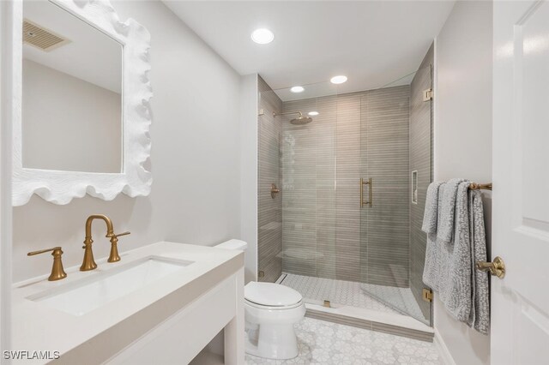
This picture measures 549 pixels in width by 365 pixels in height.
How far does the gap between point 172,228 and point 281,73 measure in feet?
5.85

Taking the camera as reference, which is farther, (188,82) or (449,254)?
(188,82)

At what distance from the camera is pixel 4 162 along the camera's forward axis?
301mm

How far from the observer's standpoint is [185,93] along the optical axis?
1.63 meters

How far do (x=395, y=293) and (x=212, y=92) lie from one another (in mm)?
2471

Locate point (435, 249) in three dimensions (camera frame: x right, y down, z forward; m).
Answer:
(1.00, 0.42, 1.44)

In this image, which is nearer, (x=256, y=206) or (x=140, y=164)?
(x=140, y=164)

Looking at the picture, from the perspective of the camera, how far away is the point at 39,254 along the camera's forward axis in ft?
2.82

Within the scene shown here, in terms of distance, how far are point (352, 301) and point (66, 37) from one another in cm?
270

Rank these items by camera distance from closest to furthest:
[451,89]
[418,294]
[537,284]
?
[537,284]
[451,89]
[418,294]

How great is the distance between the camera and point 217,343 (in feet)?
4.60

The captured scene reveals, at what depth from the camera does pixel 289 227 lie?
8.61 feet

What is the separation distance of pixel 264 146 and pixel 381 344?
6.39 ft

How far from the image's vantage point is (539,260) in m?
0.60

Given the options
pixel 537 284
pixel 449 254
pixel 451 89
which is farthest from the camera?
pixel 451 89

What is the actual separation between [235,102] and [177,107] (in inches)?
33.1

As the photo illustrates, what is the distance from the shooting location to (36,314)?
0.63 meters

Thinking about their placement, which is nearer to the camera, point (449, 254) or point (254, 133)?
point (449, 254)

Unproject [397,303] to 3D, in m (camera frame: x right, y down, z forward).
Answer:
(1.12, 1.10, 2.12)

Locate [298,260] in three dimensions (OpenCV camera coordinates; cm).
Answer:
(26, 86, 259)

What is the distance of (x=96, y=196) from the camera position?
106cm

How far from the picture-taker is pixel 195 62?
174cm

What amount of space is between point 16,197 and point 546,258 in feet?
5.14
